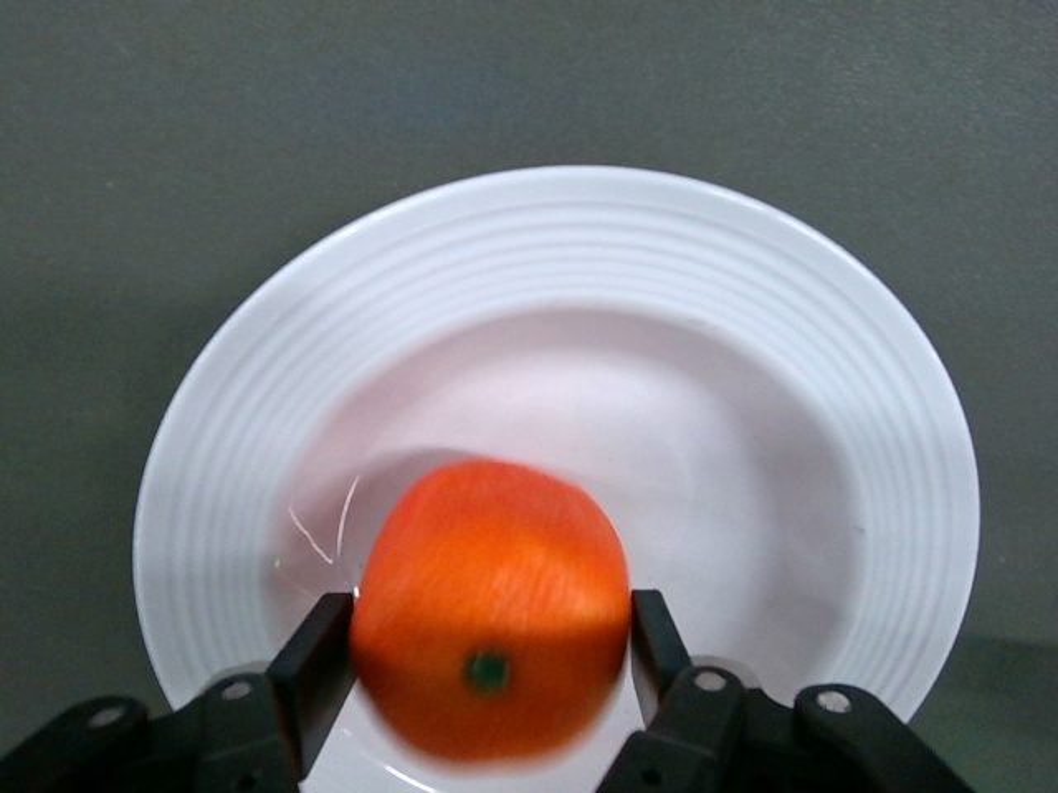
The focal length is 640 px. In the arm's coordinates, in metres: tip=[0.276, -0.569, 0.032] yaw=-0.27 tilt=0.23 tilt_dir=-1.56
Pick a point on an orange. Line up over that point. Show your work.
Orange: pixel (488, 628)
Spot straight below the gripper: (493, 645)
Offset right in the image ≈ -0.001 m
Offset up in the image ≈ 0.027 m
Image right, in the arm's axes = (cos(yaw), sin(yaw)) = (cos(-0.27), sin(-0.27)) = (0.964, -0.267)
Image up, in the arm's axes = (-sin(yaw), cos(yaw)) = (0.267, 0.964)
Move = offset right × image right + offset up × image up = -0.001 × (0.964, -0.267) + 0.027 × (0.267, 0.964) = (0.006, 0.026) m
Target = tip + move = (0.276, -0.569) + (0.006, 0.026) = (0.282, -0.543) m
Length of the move = √(0.006² + 0.026²) = 0.027 m
Lined up before the move (within 0.02 m)? 0.027 ≥ 0.02, so no
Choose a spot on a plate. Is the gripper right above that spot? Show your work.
Plate: pixel (827, 346)
Spot straight below the gripper: (493, 645)
Offset right in the image ≈ 0.083 m
Offset up in the image ≈ 0.074 m
Image right, in the arm's axes = (cos(yaw), sin(yaw)) = (cos(-0.27), sin(-0.27)) = (0.964, -0.267)
Image up, in the arm's axes = (-sin(yaw), cos(yaw)) = (0.267, 0.964)
Move = offset right × image right + offset up × image up = 0.083 × (0.964, -0.267) + 0.074 × (0.267, 0.964) = (0.100, 0.049) m
Target = tip + move = (0.276, -0.569) + (0.100, 0.049) = (0.376, -0.520) m
Length of the move = √(0.100² + 0.049²) = 0.111 m
Lined up (within 0.02 m)? 0.111 ≥ 0.02, so no
